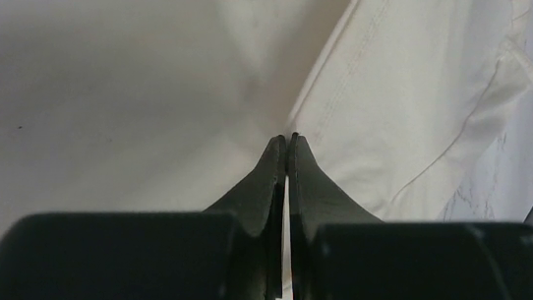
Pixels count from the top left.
- fingers to the cloth located at (x=339, y=2) forward along the gripper's axis: 7.7 cm
- the cloth located at (x=339, y=2) left or right of hand: right
